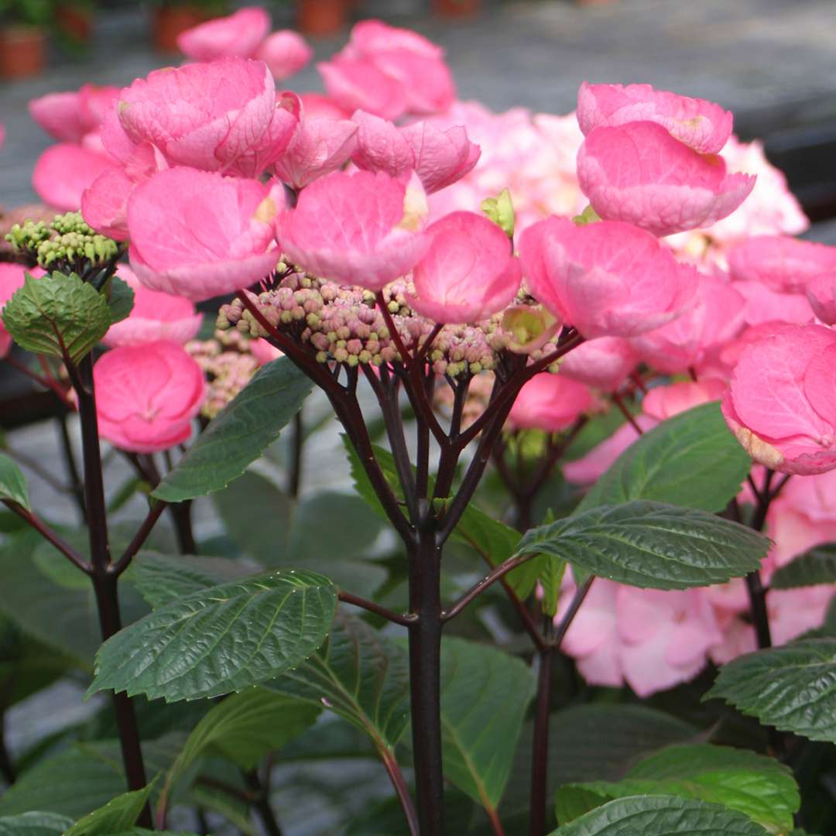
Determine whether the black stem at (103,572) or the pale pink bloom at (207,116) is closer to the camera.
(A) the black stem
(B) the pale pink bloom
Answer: B
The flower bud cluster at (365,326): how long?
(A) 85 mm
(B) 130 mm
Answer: A
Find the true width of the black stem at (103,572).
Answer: 7 mm.
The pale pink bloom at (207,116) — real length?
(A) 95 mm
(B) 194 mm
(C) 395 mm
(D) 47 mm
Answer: D
